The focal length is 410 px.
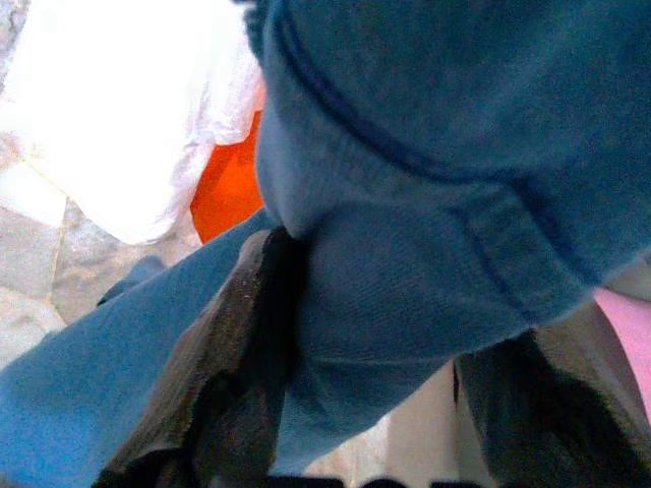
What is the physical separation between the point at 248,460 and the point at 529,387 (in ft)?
0.15

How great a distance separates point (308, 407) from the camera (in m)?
0.09

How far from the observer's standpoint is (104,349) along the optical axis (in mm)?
118

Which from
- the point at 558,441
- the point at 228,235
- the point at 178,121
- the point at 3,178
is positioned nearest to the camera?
the point at 558,441

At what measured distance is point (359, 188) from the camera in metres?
0.06

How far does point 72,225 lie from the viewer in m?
0.76

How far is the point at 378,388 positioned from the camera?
0.265 ft

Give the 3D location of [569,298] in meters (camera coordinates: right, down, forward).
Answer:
(0.035, 0.008, 0.060)

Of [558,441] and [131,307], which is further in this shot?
[131,307]

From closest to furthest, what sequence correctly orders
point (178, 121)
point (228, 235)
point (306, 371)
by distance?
1. point (306, 371)
2. point (228, 235)
3. point (178, 121)

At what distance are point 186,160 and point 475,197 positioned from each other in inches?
22.49

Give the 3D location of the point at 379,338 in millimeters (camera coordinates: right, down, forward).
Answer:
(9, 16, 68)

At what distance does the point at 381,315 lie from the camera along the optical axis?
0.07 metres

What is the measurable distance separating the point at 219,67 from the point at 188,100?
58 mm

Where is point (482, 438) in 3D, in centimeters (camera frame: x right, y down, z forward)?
(2.8, 3.5, 7.3)

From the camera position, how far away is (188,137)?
0.52 metres

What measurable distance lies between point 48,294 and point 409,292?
785 mm

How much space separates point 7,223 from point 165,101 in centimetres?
42.0

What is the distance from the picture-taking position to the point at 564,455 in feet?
0.19

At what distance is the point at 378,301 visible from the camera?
6.6 centimetres

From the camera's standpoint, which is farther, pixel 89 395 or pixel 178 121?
pixel 178 121

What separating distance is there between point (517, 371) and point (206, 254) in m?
0.08

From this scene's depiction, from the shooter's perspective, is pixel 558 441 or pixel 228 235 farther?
pixel 228 235
